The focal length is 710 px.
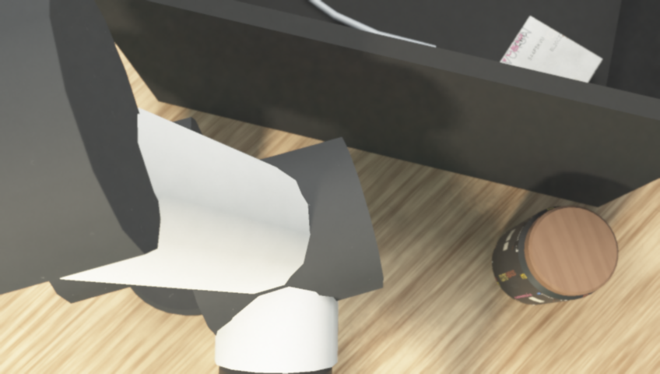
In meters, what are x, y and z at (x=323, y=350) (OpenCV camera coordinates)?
(-0.003, 0.086, 0.374)

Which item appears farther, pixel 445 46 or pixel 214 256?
pixel 445 46

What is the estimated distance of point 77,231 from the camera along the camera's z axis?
7.11 inches

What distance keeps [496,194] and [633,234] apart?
0.122 meters

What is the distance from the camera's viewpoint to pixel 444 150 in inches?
22.28

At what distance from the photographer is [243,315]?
36.6 centimetres

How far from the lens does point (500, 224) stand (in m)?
0.614

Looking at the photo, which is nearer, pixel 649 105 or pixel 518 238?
pixel 649 105

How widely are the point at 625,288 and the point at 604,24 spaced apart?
9.43 inches

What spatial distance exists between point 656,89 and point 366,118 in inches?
8.30

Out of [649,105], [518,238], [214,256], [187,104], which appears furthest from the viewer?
[187,104]

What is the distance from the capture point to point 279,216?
12.86 inches

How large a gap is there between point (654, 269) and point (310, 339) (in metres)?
0.374

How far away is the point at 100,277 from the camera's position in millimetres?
252

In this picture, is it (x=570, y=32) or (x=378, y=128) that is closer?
(x=378, y=128)

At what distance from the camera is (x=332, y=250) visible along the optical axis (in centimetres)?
35.9

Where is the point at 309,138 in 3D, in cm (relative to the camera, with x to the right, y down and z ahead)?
(-1.8, -4.3, 63.0)

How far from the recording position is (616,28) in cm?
64.8

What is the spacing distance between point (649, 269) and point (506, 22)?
25.1 centimetres

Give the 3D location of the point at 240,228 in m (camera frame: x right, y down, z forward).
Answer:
(-0.037, 0.017, 0.296)

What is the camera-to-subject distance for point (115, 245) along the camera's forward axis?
0.190m

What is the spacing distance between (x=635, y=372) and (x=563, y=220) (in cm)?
18.0

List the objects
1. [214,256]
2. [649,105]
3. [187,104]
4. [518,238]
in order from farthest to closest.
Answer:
[187,104] → [518,238] → [649,105] → [214,256]
